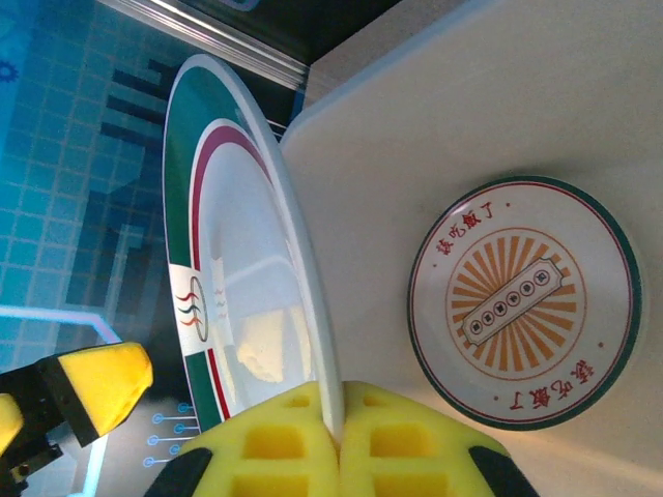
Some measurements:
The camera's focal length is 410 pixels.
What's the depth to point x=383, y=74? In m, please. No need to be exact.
~0.23m
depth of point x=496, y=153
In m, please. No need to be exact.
~0.29m
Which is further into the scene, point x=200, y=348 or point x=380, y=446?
point x=200, y=348
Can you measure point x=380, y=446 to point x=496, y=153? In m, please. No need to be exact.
~0.27m
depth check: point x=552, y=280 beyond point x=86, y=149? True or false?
false
